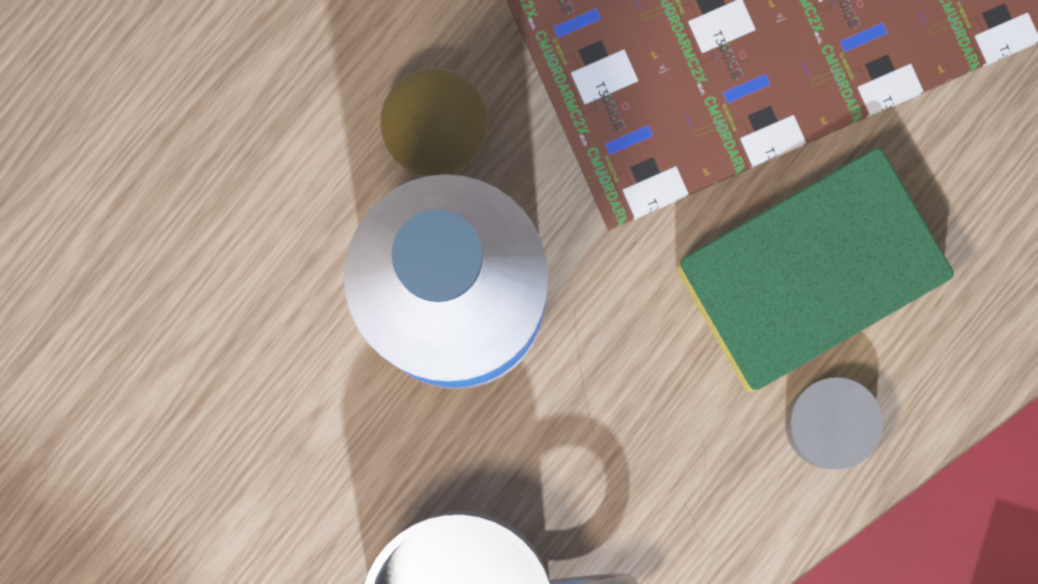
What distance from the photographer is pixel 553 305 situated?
4.003 ft

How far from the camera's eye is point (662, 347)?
1.219m

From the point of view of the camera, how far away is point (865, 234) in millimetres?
1188

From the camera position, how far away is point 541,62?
1215 millimetres

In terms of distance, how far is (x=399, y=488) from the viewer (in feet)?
3.988

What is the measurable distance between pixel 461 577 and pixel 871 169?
25.0 cm

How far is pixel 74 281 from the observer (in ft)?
4.005

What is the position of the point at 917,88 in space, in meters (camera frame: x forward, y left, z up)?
(1.215, -0.174, 0.089)

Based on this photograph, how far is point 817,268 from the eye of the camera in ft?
3.895

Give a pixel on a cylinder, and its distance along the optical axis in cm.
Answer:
(834, 423), 119.0 cm

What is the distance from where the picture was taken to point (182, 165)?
122.4 cm

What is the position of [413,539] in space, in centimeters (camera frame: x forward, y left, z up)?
(121.0, 4.6, -10.8)

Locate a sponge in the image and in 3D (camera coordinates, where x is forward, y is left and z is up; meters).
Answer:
(814, 269), at (1.187, -0.126, 0.010)

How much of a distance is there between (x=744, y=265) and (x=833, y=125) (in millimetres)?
78

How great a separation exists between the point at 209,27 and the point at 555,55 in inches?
6.05

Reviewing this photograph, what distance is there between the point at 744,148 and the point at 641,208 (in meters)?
0.052
